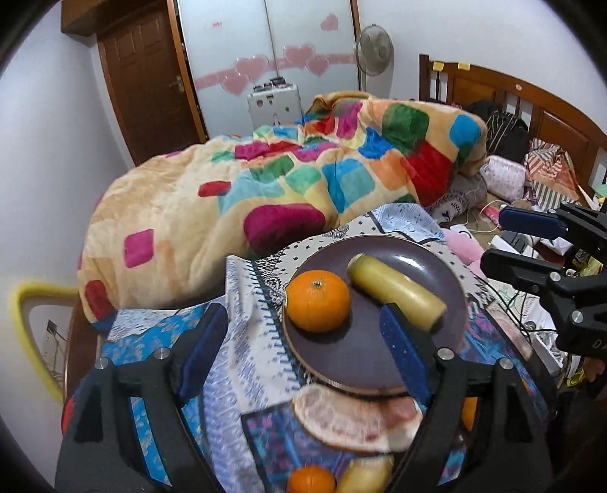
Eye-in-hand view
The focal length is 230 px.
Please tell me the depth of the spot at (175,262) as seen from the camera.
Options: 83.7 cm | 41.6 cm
41.6 cm
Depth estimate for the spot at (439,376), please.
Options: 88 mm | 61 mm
61 mm
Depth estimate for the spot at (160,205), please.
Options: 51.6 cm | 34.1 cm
51.6 cm
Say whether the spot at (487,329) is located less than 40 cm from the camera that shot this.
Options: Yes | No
Yes
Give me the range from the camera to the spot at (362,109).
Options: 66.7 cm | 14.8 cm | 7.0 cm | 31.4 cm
66.7 cm
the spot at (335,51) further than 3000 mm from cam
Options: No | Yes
No
